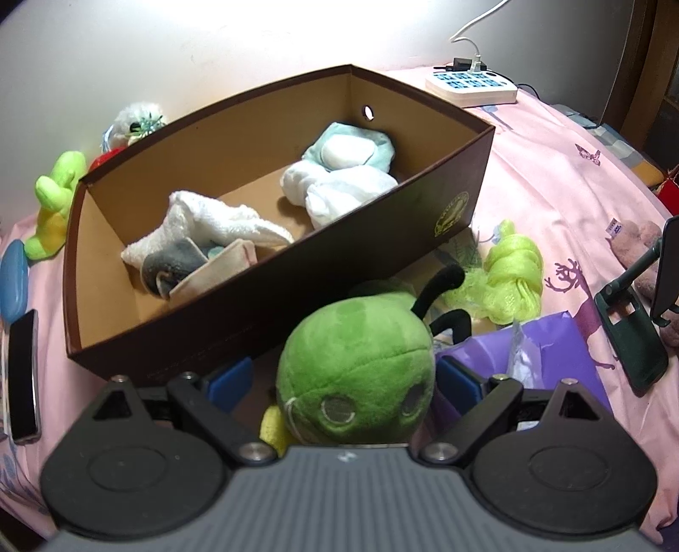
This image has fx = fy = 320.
What's the distance to the white fluffy toy at [136, 119] from the camera position? Answer in a sentence. Answer: It's roughly 36.4 cm from the lens.
Please estimate how far the brown cardboard box at [382, 254] lies from the white fluffy toy at [136, 119]. Answer in a sentence. Answer: I'd say 45.5 cm.
What's the z-distance of the pale blue plush at [348, 148] from the camera? Tell me briefly. Answer: Roughly 34.0 cm.
Is the spot at pixel [270, 300] more in the foreground than the brown cardboard box at [382, 254]? Answer yes or no. Answer: Yes
Say whether the spot at pixel [134, 234] sits closer to the lens than the power strip at [471, 85] does. Answer yes or no. Answer: Yes
Let me know whether the green bug plush at [356, 373] is farther from the camera than 19 cm. Answer yes or no. Answer: No
Taking depth into account, what's the distance between the green bug plush at [356, 373] and the spot at pixel [602, 265]? Tell me briefly. Answer: Straight line: 32.2 cm.
